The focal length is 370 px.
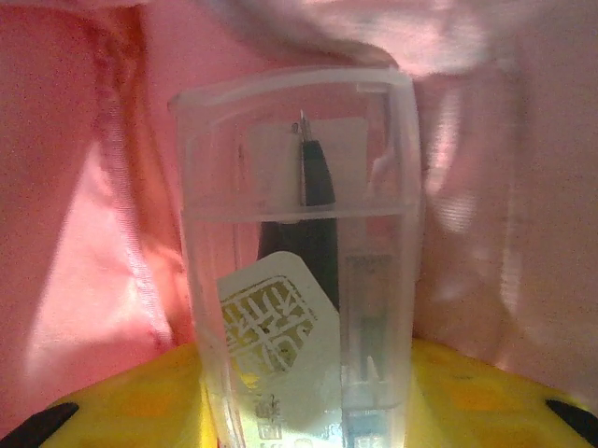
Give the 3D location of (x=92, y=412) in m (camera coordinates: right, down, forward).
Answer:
(-0.034, 0.031, 0.061)

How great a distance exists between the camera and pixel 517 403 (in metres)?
0.060

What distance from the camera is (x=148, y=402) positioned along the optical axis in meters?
0.065

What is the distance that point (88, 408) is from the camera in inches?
2.44

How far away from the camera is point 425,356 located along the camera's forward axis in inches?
3.11

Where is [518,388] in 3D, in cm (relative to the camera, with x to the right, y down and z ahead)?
(3.9, 2.9, 6.6)

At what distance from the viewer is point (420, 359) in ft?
0.253

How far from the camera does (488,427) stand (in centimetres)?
5.7

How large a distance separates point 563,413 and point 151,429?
65mm

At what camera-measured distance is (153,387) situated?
70 millimetres

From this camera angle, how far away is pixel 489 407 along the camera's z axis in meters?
0.061

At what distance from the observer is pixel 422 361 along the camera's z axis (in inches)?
3.02

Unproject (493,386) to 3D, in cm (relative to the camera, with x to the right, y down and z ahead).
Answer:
(3.5, 2.9, 6.6)
